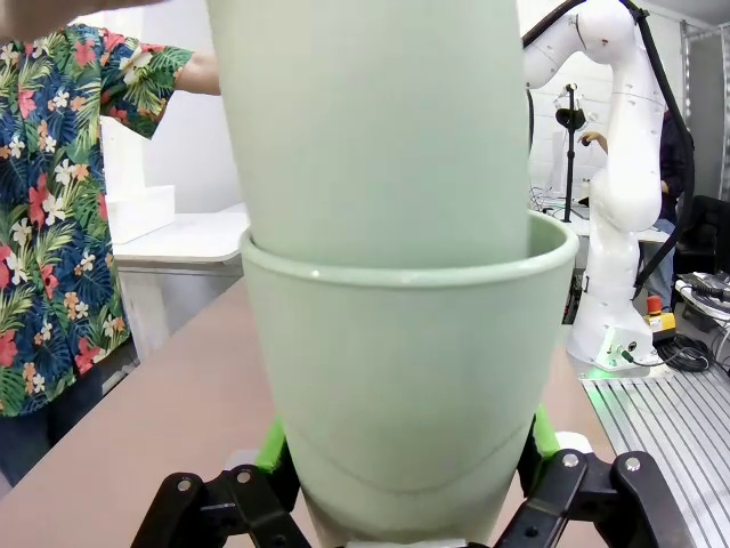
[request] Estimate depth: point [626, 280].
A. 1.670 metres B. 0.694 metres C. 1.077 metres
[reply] B
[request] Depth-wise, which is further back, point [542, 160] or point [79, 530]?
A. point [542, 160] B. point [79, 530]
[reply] A
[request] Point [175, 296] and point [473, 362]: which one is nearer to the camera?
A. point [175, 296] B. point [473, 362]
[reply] B
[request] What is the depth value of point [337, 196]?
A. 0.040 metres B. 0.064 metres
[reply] B
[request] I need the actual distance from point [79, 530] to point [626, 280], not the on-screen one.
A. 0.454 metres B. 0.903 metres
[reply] B
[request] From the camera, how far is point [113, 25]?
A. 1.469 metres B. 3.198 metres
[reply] A
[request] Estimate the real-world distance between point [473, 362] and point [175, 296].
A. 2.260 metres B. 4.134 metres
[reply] A
